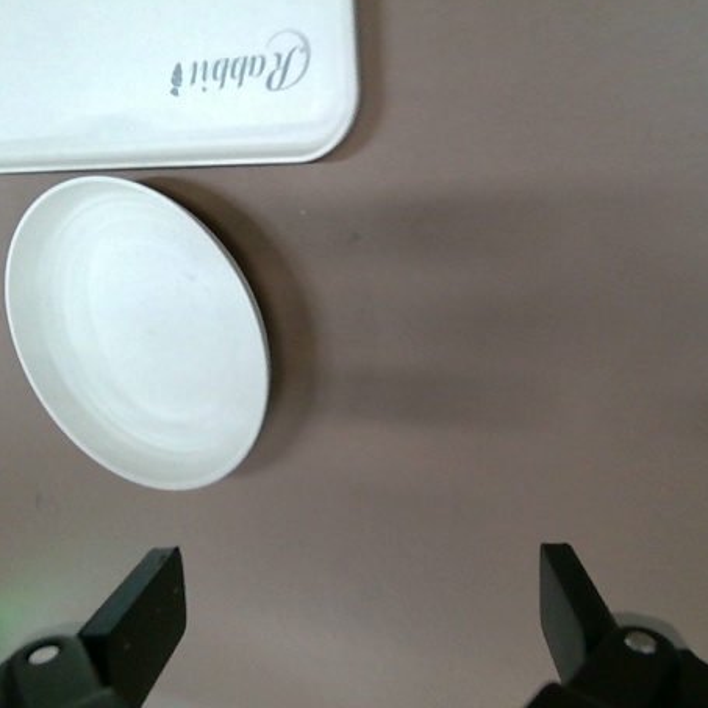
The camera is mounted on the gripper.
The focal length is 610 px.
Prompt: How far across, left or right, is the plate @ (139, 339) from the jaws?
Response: 15.4 centimeters left

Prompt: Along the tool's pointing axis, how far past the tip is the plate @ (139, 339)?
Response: 22.7 centimeters

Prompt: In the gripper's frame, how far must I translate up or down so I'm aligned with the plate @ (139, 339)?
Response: 3.1 centimeters up

